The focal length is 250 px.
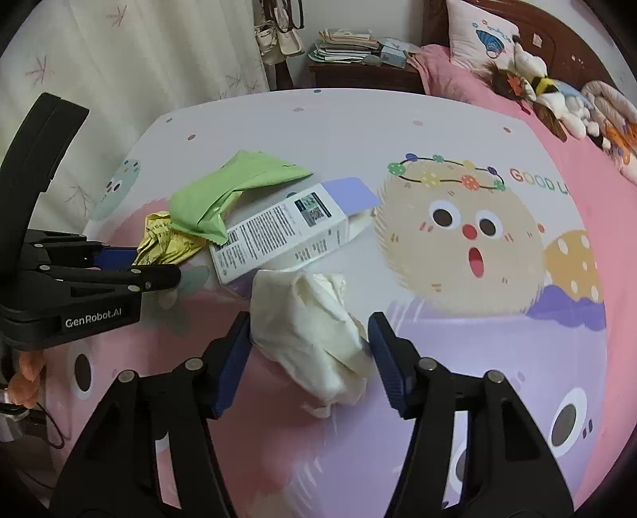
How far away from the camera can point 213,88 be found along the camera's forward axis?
539 millimetres

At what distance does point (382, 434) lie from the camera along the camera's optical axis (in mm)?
119

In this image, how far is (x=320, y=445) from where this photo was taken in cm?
11.9

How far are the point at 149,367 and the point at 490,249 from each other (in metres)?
0.297

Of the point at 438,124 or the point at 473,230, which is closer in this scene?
the point at 473,230

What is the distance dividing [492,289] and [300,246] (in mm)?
152

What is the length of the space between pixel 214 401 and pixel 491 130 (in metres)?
0.398

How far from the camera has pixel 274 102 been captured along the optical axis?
30.5cm

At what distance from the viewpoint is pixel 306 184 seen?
217 mm

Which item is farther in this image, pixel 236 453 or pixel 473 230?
pixel 473 230

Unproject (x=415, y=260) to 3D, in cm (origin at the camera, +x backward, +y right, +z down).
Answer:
(-17.3, 7.5, 0.2)

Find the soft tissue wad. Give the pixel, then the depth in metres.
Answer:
[311, 339], 0.108 metres

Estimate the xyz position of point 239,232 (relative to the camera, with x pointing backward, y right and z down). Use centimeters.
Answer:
(-17.1, -5.4, -1.9)

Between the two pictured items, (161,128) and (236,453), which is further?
(161,128)

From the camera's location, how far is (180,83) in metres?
0.428

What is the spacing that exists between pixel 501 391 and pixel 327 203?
6.08 inches

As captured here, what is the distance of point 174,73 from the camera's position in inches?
15.56

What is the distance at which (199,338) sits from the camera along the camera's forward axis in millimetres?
158
